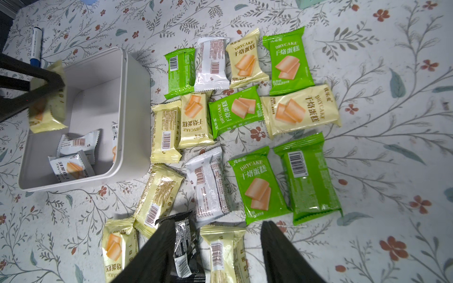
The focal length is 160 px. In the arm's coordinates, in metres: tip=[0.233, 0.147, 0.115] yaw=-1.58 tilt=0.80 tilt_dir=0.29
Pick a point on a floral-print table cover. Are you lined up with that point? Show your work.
Floral-print table cover: pixel (378, 46)
Spot straight below the gripper: (244, 210)
Offset right in the picture ≈ 0.170 m
Offset up in the picture ≈ 0.182 m
Picture right, in the arm's axes = (cos(yaw), sin(yaw)) = (cos(-1.58), sin(-1.58)) = (-0.009, -1.000)
Picture up, in the arm's axes = (-sin(yaw), cos(yaw)) = (1.000, -0.009)
Move = offset right · picture right + offset up · picture up = 0.170 · (-0.009, -1.000) + 0.182 · (1.000, -0.009) = (0.180, -0.172) m
New position = tip + move = (0.233, 0.147) + (0.180, -0.172) = (0.413, -0.025) m
Distance to move = √(0.180² + (-0.172)²) = 0.249 m
Lined up (within 0.02 m)? 0.249 ≥ 0.02, so no
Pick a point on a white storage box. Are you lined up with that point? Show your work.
White storage box: pixel (109, 95)
Spot straight below the gripper: (244, 210)
Offset right in the picture ≈ -0.255 m
Offset up in the picture ≈ 0.180 m
Picture right, in the arm's axes = (cos(yaw), sin(yaw)) = (cos(-1.58), sin(-1.58)) = (-0.009, -1.000)
Picture up, in the arm's axes = (-sin(yaw), cos(yaw)) = (1.000, -0.009)
Move = offset right · picture right + offset up · picture up = -0.255 · (-0.009, -1.000) + 0.180 · (1.000, -0.009) = (0.182, 0.253) m
New position = tip + move = (0.233, 0.147) + (0.182, 0.253) = (0.415, 0.400) m
Distance to move = √(0.182² + 0.253²) = 0.312 m
Lined up (within 0.02 m)? 0.312 ≥ 0.02, so no
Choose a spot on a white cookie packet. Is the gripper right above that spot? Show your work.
White cookie packet: pixel (211, 79)
Spot straight below the gripper: (244, 210)
Offset right in the picture ≈ -0.042 m
Offset up in the picture ≈ 0.167 m
Picture right, in the arm's axes = (cos(yaw), sin(yaw)) = (cos(-1.58), sin(-1.58)) = (-0.009, -1.000)
Picture up, in the arm's axes = (-sin(yaw), cos(yaw)) = (1.000, -0.009)
Move = offset right · picture right + offset up · picture up = -0.042 · (-0.009, -1.000) + 0.167 · (1.000, -0.009) = (0.167, 0.040) m
New position = tip + move = (0.233, 0.147) + (0.167, 0.040) = (0.400, 0.187) m
Distance to move = √(0.167² + 0.040²) = 0.172 m
Lined up (within 0.02 m)? 0.172 ≥ 0.02, so no
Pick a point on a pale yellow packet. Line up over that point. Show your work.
Pale yellow packet: pixel (307, 108)
Spot straight below the gripper: (244, 210)
Offset right in the picture ≈ 0.079 m
Offset up in the picture ≈ 0.108 m
Picture right, in the arm's axes = (cos(yaw), sin(yaw)) = (cos(-1.58), sin(-1.58)) = (-0.009, -1.000)
Picture up, in the arm's axes = (-sin(yaw), cos(yaw)) = (1.000, -0.009)
Move = offset right · picture right + offset up · picture up = 0.079 · (-0.009, -1.000) + 0.108 · (1.000, -0.009) = (0.107, -0.080) m
New position = tip + move = (0.233, 0.147) + (0.107, -0.080) = (0.340, 0.067) m
Distance to move = √(0.107² + (-0.080)²) = 0.134 m
Already lined up (within 0.02 m)? 0.134 ≥ 0.02, so no
